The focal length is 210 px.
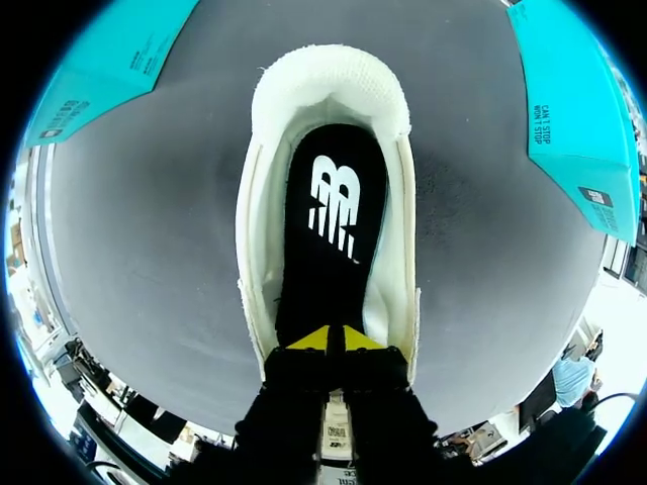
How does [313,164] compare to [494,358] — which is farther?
[494,358]

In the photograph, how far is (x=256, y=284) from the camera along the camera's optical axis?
92 mm

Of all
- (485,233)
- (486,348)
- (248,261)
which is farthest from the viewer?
(486,348)

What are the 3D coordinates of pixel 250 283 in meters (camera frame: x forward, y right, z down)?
(0.089, -0.039, 0.016)

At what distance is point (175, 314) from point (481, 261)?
1.141 ft

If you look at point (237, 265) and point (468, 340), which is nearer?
point (237, 265)

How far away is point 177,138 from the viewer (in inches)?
5.18

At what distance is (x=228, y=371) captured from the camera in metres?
0.22

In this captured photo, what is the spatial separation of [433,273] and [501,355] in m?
0.26

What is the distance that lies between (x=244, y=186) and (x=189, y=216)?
12.2 centimetres

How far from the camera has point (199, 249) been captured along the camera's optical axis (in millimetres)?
166

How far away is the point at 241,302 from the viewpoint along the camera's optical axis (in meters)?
0.18

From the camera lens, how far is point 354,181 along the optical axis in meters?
0.12

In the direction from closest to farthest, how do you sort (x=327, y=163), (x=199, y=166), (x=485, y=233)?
(x=327, y=163), (x=199, y=166), (x=485, y=233)

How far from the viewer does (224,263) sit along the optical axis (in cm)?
17.1

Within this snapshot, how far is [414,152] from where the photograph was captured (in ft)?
0.49

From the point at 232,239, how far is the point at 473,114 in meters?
0.25

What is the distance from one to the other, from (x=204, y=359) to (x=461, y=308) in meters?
0.32

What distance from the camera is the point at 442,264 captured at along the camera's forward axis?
7.20 inches

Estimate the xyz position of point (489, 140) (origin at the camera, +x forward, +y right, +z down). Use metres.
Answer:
(0.146, 0.147, -0.104)

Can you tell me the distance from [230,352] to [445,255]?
0.836ft

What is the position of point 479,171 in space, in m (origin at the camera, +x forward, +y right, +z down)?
(0.156, 0.132, -0.072)
